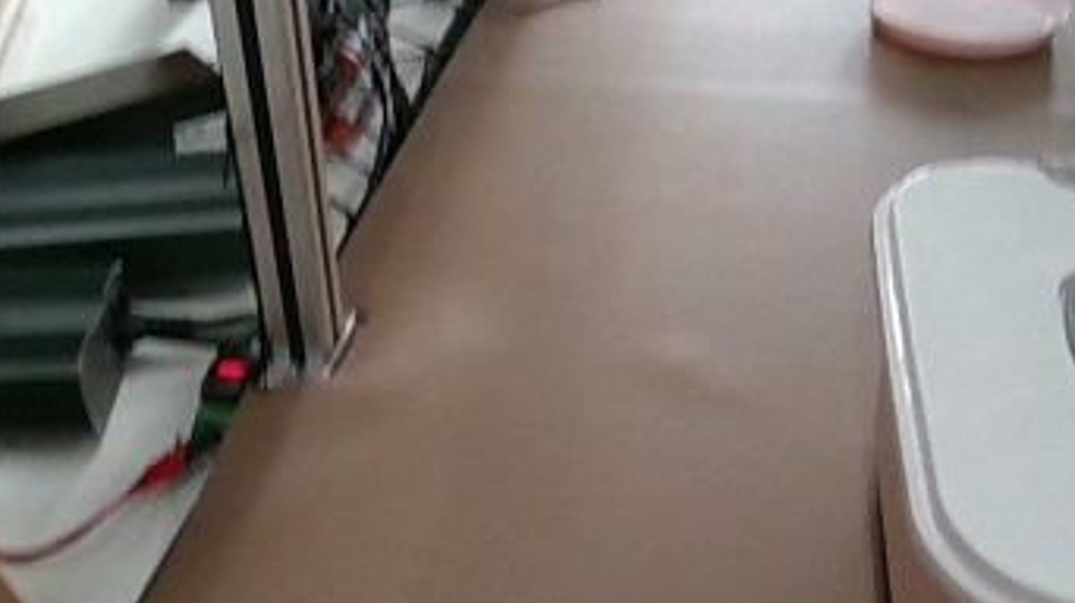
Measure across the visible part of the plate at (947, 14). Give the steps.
Physical span ≈ 18.1 cm
Opposite edges: (872, 14), (1067, 14)
Span in the image = 1067 − 872 = 195 px
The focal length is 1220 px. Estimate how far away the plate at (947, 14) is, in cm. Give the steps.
Depth = focal length × physical span ÷ span in the image = 1220 × 18.1 ÷ 195 = 113.2 cm
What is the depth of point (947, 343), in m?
0.525
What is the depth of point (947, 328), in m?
0.532
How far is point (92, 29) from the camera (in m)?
1.249
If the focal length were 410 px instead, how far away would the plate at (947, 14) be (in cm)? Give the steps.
Depth = focal length × physical span ÷ span in the image = 410 × 18.1 ÷ 195 = 38.1 cm
